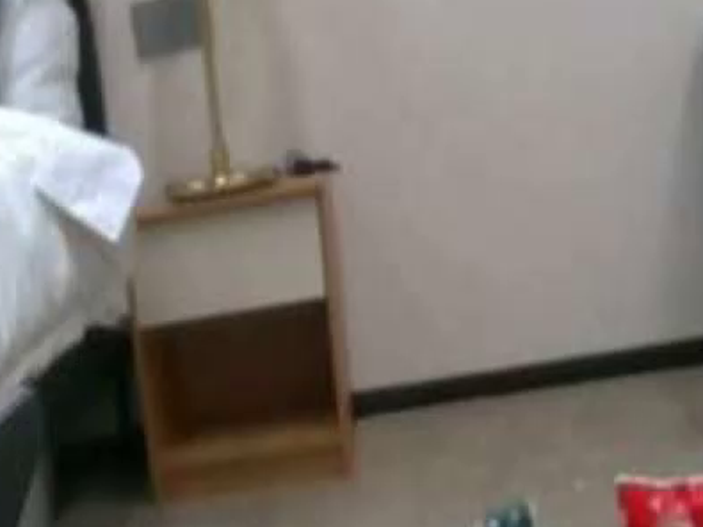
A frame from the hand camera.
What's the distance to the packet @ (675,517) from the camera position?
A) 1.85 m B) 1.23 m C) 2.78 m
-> B
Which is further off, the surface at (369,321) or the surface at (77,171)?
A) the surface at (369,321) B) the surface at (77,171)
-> A
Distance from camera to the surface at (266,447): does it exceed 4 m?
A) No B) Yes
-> A
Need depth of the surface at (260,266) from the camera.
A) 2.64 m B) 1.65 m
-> B
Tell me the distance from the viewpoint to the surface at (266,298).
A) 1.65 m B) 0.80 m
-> A
